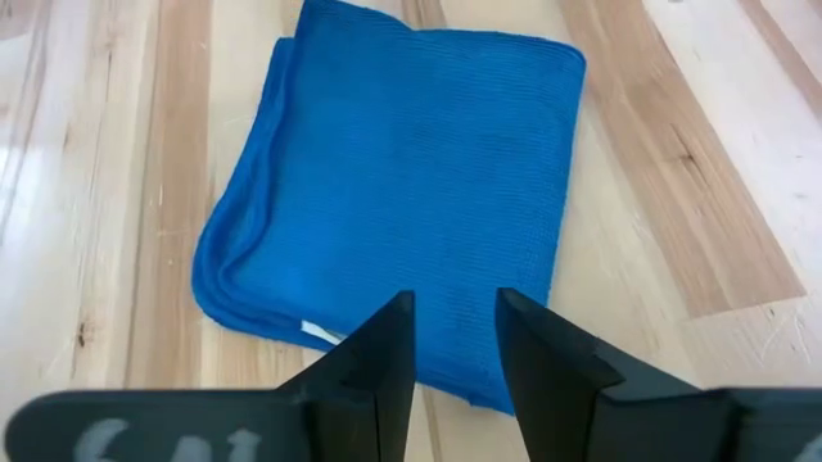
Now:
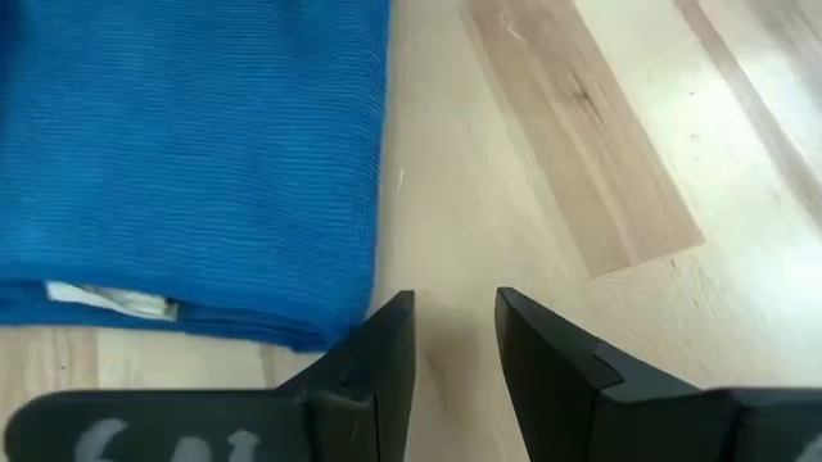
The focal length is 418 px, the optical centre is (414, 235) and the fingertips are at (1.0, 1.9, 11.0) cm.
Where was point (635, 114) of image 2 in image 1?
[739, 175]
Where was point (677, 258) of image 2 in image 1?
[776, 307]
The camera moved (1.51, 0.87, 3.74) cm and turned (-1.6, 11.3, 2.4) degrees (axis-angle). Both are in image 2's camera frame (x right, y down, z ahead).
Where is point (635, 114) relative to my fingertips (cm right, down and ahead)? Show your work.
Match in image 1: (739, 175)
Lens distortion: small
Corrected for the turn = (739, 175) rotated by (1.6, -11.3, -2.4) degrees = (622, 160)
Disparity in y = 160 - 114 = 46 px
Pixels from centre = 160 - 235 = -75 px
Depth = (focal length × move down - pixels from centre × move ahead) / disparity = (418 × 0.87 - (-75) × 3.74) / 46 = (363.66 - (-280.5)) / 46 = 644.16 / 46 = 14.0 cm
Right of the camera = (x - centre x) × depth / focal length = (635 - 414) × 14.0 / 418 = 7.4 cm
Down from the camera = (y - centre y) × depth / focal length = (114 - 235) × 14.0 / 418 = -4.1 cm
Offset = (right, down, depth) - fingertips = (7.4, -4.1, 14.0) - (1.0, 1.9, 11.0) = (6.4, -6.0, 3.0) cm
If I closed now, would that point be between the fingertips? no
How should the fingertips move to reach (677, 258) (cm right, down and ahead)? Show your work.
Match in image 1: (776, 307)
Lens distortion: small, but the parallax is too slight for a reliable depth
Depth by eye ≈ 12.1 cm
Right of the camera = (x - centre x) × depth / focal length = (677 - 414) × 12.1 / 418 = 7.6 cm
Down from the camera = (y - centre y) × depth / focal length = (258 - 235) × 12.1 / 418 = 0.7 cm
Offset = (right, down, depth) - fingertips = (7.6, 0.7, 12.1) - (1.0, 1.9, 11.0) = (6.6, -1.2, 1.1) cm
If I closed now, would that point be between the fingertips? no
